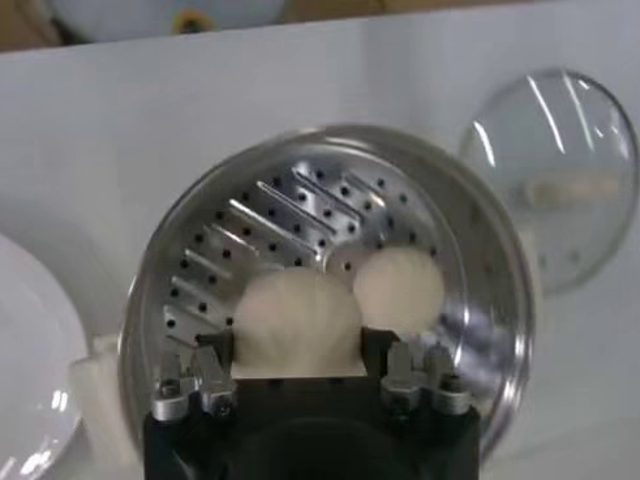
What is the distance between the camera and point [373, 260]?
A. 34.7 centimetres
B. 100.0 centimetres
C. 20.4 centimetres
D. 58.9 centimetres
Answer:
A
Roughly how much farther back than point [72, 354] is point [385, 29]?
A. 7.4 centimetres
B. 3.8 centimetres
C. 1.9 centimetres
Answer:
A
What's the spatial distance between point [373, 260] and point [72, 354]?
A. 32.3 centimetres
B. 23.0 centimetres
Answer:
A
